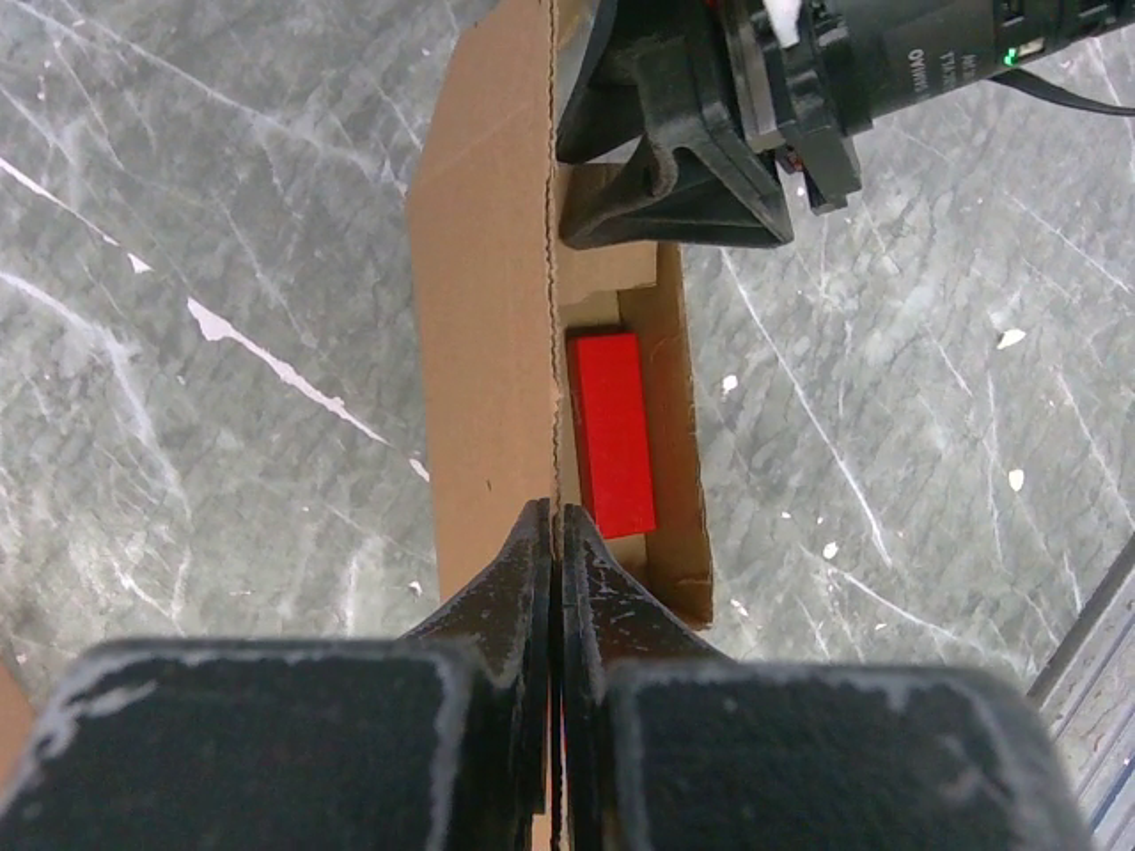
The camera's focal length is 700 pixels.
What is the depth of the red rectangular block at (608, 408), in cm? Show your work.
Actual span ≈ 8.6 cm
Edges: (601, 336), (622, 535)
Span in pixels = √((622 − 601)² + (535 − 336)²) = 200 px
Depth = focal length × actual span / span in pixels = 700 × 8.6 / 200 = 30.1 cm
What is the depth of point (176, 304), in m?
0.29
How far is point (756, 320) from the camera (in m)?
0.33
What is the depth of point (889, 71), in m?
0.16
